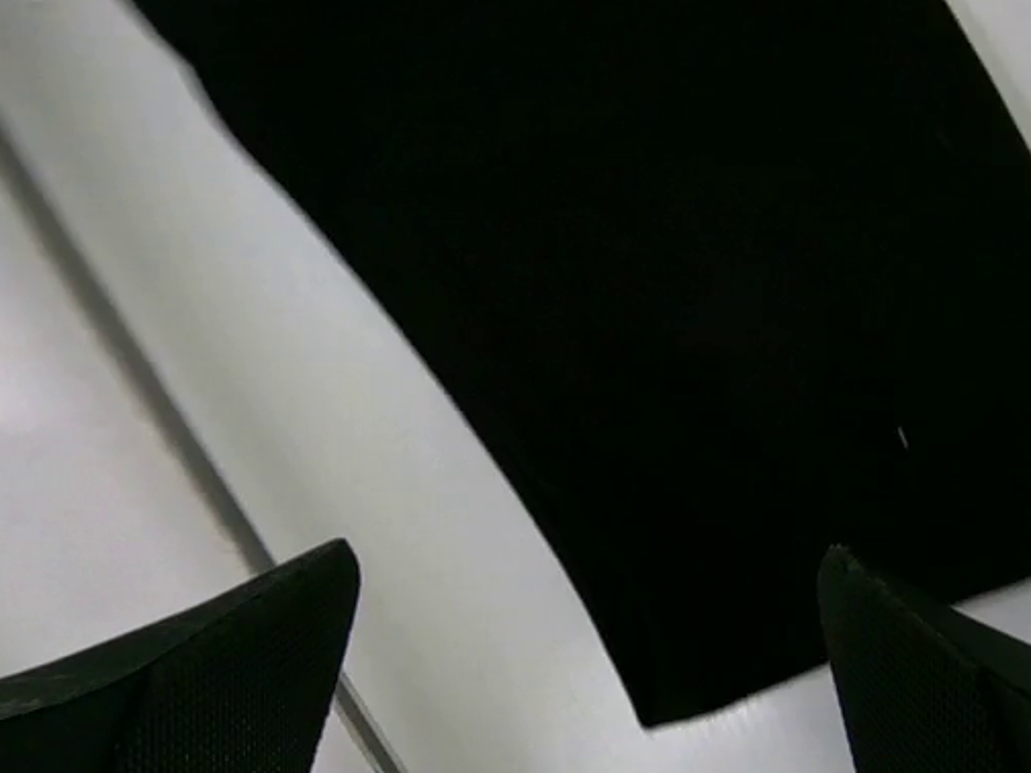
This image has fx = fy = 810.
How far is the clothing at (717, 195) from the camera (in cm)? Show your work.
True span ≈ 19.6 cm
Endpoints: (446, 387), (956, 27)
Span in the image = √((956 − 446)² + (387 − 27)²) = 624 px
Distance from the camera = focal length × true span / span in the image = 810 × 19.6 / 624 = 25.4 cm
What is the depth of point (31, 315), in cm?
33.6
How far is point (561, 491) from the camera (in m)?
0.298
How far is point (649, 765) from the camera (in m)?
0.335
